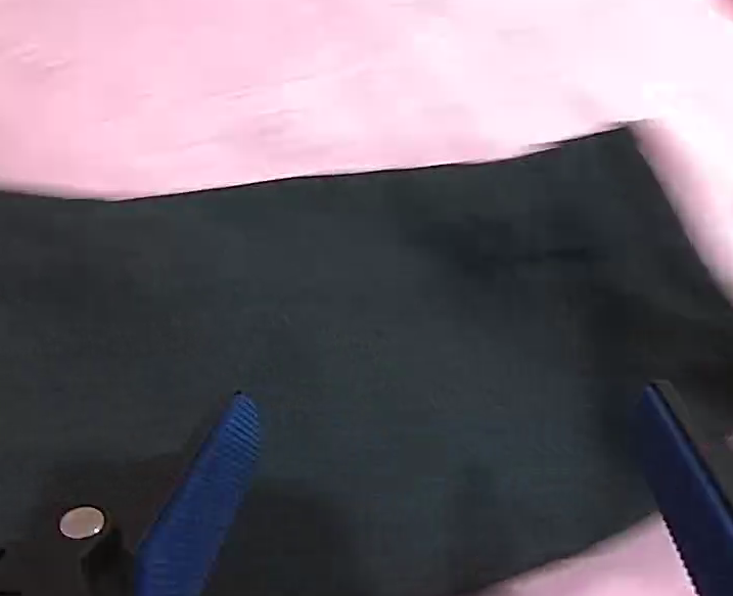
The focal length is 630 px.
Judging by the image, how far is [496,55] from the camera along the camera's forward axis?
41.2cm

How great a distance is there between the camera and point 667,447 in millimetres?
95

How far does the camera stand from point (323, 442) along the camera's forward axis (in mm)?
209

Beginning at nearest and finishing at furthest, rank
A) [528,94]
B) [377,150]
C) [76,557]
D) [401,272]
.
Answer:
[76,557], [401,272], [377,150], [528,94]

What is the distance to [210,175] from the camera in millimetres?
302

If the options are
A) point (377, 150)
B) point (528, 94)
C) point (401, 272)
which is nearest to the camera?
point (401, 272)

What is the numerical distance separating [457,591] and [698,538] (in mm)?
124

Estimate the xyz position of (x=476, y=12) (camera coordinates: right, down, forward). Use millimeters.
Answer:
(83, -220, 447)

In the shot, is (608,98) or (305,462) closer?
(305,462)

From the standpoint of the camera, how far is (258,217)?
26.0cm

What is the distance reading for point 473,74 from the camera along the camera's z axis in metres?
0.39

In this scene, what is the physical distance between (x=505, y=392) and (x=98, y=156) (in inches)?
9.00

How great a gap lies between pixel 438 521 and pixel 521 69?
324 mm

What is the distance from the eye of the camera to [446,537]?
0.641ft

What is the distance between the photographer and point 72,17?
0.38m

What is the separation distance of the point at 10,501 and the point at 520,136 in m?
0.32

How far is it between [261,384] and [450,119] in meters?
0.21

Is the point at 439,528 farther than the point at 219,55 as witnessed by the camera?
No

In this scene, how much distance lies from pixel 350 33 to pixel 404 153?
12.9 centimetres

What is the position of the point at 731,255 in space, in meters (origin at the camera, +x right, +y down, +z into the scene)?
(0.208, -0.021, 0.317)

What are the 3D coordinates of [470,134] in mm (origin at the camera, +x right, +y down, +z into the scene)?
(60, -94, 352)

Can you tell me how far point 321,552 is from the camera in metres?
0.19

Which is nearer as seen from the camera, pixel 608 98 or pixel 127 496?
pixel 127 496
